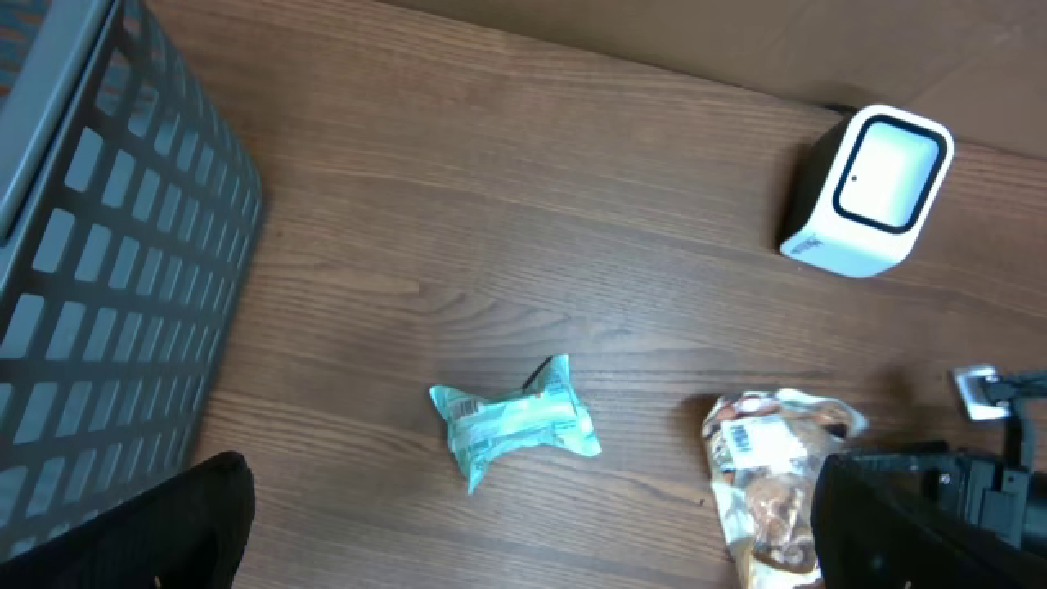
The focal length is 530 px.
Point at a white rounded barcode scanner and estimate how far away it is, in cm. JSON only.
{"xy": [877, 162], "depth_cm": 42.2}
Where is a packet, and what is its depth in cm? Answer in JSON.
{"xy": [535, 416], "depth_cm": 40.6}
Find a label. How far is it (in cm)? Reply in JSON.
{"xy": [761, 440], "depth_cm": 42.7}
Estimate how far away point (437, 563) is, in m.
0.426
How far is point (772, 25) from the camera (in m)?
0.432
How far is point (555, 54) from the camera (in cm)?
50.4
